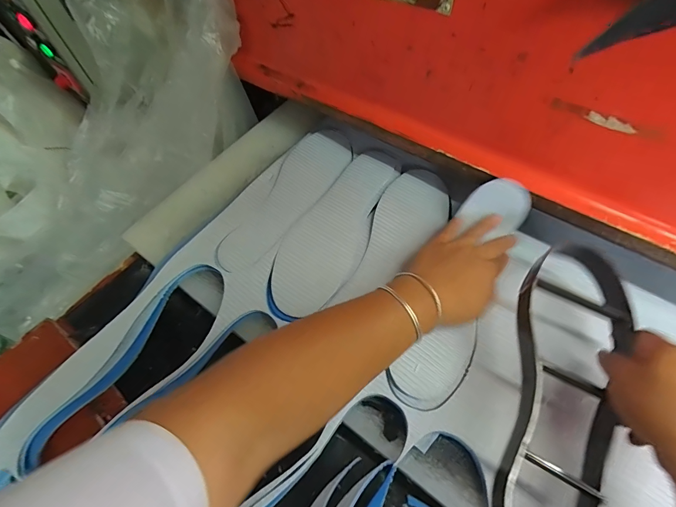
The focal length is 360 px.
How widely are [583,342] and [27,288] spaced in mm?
774

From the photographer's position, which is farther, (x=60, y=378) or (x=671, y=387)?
(x=60, y=378)

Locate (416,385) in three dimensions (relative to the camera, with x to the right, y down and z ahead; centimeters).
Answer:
(8.2, 13.7, 37.0)

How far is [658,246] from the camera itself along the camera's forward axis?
1.174ft

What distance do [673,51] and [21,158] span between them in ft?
3.653

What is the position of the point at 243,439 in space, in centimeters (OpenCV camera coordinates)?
(-6.2, 12.3, 23.5)

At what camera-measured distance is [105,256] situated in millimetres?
554

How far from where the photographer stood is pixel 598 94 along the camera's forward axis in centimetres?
31.7

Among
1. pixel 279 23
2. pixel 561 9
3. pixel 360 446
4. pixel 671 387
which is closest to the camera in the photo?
pixel 671 387

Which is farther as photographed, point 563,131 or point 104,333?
point 104,333

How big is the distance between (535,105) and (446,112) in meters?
0.096

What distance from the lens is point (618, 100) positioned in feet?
1.018

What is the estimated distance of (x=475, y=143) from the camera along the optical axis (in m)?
0.414

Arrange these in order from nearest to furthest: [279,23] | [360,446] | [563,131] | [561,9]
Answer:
[561,9] → [563,131] → [360,446] → [279,23]

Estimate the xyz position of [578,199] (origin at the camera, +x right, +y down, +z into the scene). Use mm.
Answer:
(257, -57, 379)

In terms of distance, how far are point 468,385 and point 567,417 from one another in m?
0.094

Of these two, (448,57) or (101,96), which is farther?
(101,96)

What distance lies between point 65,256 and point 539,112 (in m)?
0.705

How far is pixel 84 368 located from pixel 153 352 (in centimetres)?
7.2

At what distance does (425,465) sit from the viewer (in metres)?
0.348

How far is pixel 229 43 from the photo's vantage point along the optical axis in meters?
0.502

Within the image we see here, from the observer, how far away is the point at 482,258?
403 millimetres

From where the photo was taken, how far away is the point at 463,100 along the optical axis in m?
0.394
